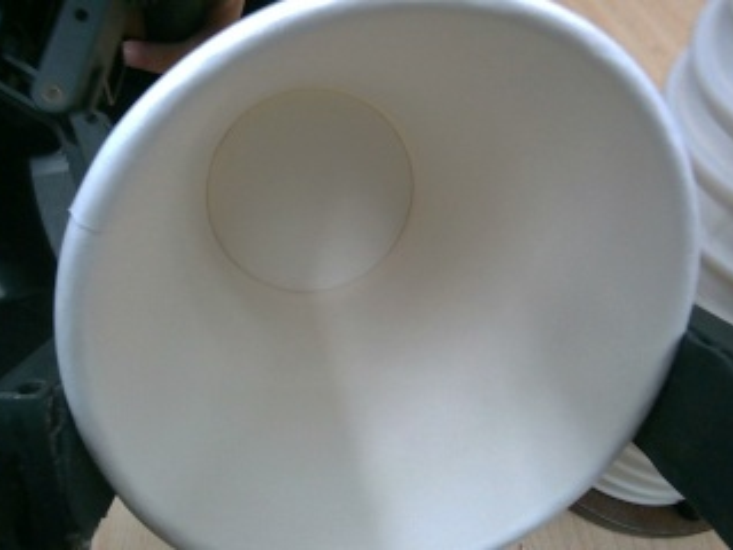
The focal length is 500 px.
viewer distance to the surface at [182, 519] (cm): 6.7
estimated depth of the surface at [502, 319] (cm): 9.6
camera range gap the surface at [670, 24] over the cup near [372, 299] (cm): 29.0
camera range to the surface at [40, 250] (cm): 45.0
front-most of the surface at [19, 358], the surface at [569, 292]: surface at [569, 292]
the surface at [617, 317] distance from lens (cm): 8.1
